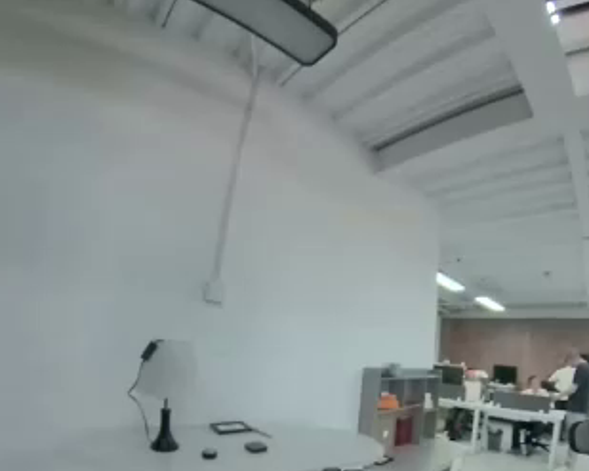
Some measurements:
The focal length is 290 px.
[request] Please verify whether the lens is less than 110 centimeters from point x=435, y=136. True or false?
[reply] false
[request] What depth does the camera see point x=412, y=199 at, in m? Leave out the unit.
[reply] 2.432
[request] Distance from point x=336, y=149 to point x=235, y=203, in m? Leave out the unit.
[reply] 0.864
